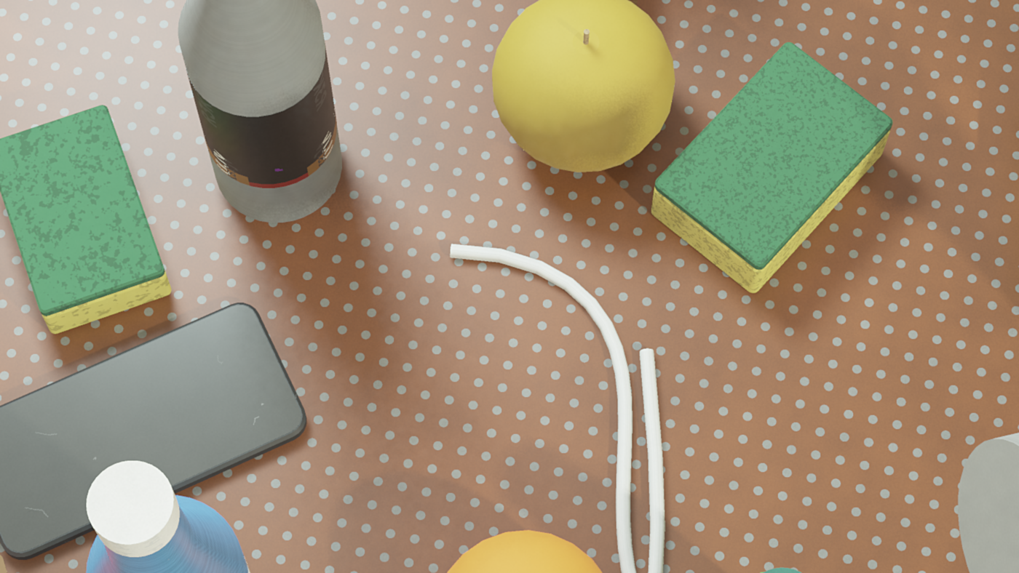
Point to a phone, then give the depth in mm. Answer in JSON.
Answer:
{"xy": [144, 412], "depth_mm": 1086}

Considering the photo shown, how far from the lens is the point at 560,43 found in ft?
3.538

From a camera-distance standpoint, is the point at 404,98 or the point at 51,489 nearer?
the point at 51,489

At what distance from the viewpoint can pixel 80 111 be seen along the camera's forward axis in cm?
114.9

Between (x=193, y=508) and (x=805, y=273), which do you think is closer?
(x=193, y=508)

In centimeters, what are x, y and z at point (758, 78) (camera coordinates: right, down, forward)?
(11.4, -9.6, 111.8)

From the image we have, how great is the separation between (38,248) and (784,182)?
33.8 centimetres

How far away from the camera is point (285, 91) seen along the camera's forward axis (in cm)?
100.9

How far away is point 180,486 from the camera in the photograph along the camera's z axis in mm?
1075

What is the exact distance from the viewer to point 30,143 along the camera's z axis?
3.644ft

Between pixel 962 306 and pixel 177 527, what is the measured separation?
16.57 inches

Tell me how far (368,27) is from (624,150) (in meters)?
0.153

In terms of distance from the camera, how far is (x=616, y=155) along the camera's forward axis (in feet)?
3.596

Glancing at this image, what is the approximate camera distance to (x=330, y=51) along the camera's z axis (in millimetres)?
1161

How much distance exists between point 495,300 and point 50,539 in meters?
0.227

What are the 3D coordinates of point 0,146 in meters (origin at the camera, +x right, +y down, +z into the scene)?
(-0.233, -0.064, 1.110)

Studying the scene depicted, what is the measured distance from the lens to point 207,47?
98.8 cm

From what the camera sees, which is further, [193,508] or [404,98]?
[404,98]
